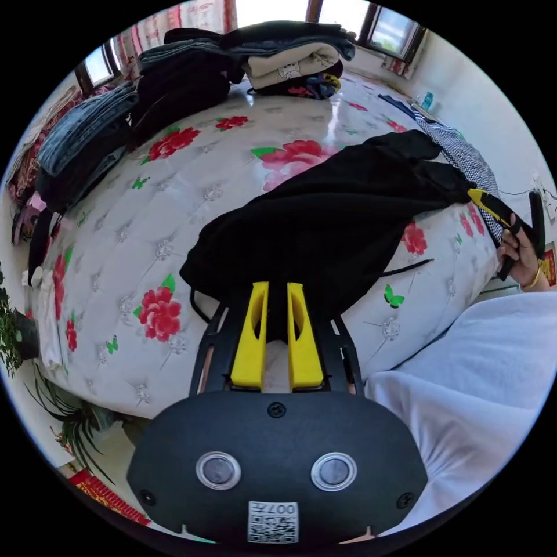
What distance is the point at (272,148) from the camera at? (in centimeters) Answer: Roughly 33.8 cm
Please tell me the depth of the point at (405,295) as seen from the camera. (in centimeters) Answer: Roughly 27.5 cm
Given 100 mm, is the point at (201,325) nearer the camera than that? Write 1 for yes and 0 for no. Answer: 0
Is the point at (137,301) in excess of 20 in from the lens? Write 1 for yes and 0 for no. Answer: 0
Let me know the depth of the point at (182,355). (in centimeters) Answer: Roughly 24.2 cm
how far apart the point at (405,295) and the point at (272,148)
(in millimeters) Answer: Roughly 466 mm
